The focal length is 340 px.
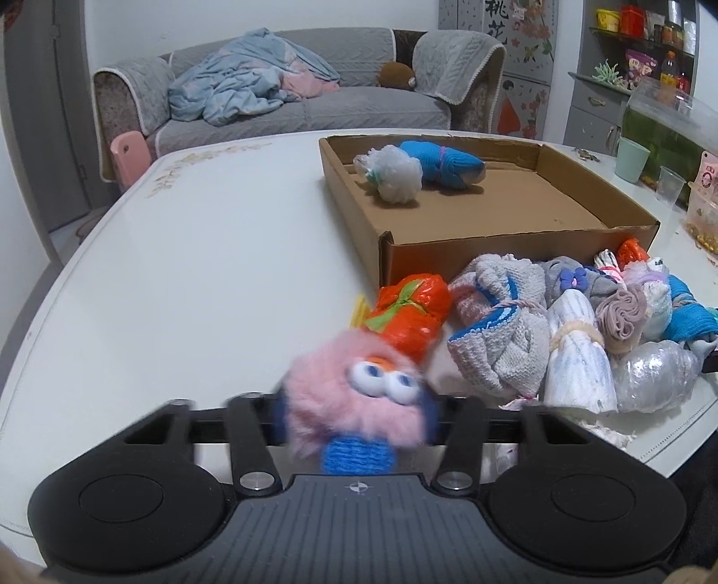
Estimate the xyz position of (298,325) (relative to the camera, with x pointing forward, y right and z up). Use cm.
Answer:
(20.7, -3.8, -1.4)

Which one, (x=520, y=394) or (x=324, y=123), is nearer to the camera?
(x=520, y=394)

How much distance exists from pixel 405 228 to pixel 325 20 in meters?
1.78

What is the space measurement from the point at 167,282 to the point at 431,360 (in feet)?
0.68

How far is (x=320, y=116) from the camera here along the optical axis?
1105 millimetres

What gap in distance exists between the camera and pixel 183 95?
1.05 meters

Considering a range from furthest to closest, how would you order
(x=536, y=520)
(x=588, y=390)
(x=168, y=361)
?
1. (x=168, y=361)
2. (x=588, y=390)
3. (x=536, y=520)

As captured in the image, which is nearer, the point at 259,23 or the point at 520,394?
the point at 520,394

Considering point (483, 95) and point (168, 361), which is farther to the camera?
point (483, 95)

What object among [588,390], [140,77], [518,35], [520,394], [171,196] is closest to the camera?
[588,390]

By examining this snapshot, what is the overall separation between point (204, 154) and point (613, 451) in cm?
60.5

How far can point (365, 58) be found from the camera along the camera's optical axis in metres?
1.40

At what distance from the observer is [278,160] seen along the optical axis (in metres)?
0.43

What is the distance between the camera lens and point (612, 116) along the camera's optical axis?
40.21 inches

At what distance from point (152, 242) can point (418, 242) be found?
0.838 ft

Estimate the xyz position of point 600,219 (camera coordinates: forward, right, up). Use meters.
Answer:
(0.328, 0.298, 0.104)

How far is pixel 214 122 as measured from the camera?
3.365 ft

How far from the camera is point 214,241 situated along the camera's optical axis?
0.919 feet

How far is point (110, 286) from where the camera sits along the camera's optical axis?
23.4 centimetres

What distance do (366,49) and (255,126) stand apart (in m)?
0.86

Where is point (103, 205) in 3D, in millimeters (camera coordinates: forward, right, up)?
(1501, -1524, 583)

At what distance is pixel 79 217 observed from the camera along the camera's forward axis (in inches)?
57.16

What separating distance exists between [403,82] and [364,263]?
1.58 metres
